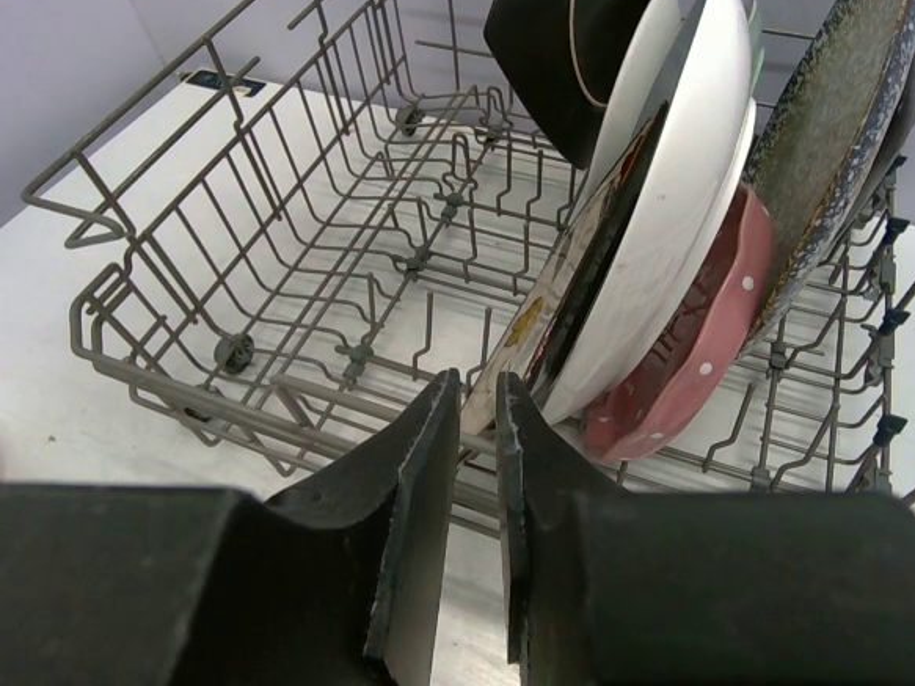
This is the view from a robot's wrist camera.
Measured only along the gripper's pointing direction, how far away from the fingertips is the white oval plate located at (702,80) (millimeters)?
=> 107 millimeters.
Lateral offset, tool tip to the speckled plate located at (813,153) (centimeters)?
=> It's 19.5 centimeters to the right.
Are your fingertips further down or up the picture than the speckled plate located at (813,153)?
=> The fingertips are further down in the picture.
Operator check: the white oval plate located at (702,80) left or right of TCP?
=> right
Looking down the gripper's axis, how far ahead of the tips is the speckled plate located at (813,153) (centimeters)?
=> 23.4 centimeters more.
